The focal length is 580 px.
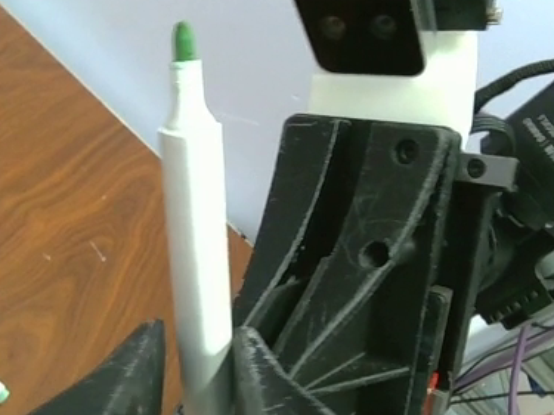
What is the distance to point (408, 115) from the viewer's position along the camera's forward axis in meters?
0.20

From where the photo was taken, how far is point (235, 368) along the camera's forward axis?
0.13 meters

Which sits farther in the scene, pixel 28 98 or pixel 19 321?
pixel 28 98

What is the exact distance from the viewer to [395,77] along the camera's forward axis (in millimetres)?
204

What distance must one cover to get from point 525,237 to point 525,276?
2.5cm

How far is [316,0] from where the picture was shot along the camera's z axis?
19.5 centimetres

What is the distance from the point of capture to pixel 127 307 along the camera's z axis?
0.54 metres

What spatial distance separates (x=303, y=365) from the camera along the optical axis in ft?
0.51

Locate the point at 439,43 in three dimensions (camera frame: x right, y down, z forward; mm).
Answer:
(52, -53, 195)

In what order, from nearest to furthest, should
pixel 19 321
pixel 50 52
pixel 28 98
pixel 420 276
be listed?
1. pixel 420 276
2. pixel 19 321
3. pixel 28 98
4. pixel 50 52

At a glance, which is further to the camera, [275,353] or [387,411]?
[387,411]

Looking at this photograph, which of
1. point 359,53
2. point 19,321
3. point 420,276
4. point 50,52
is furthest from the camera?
point 50,52

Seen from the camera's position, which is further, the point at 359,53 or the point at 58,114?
the point at 58,114

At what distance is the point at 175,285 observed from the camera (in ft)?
0.40

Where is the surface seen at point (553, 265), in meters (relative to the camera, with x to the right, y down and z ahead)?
(0.137, 0.029, 0.297)

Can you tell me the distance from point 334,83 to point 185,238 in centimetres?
11.3

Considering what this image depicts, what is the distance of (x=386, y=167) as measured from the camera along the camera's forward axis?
0.578 feet

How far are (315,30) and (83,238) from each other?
1.379ft

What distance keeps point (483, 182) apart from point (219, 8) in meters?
0.61

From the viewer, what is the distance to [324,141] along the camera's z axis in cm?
18.9

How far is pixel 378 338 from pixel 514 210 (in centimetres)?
10.3

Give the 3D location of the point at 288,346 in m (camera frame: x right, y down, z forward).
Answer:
(0.003, 0.038, 0.157)

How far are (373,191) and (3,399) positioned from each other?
33.7 cm
